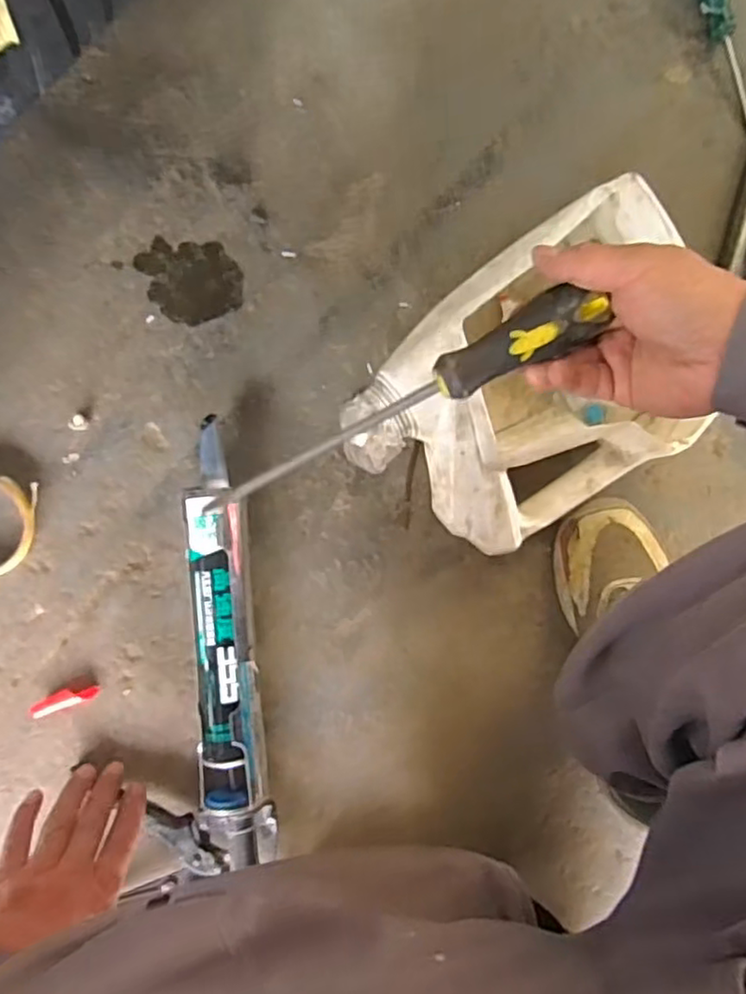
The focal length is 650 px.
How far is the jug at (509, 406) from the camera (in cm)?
56.4
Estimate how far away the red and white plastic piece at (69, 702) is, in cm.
52.9
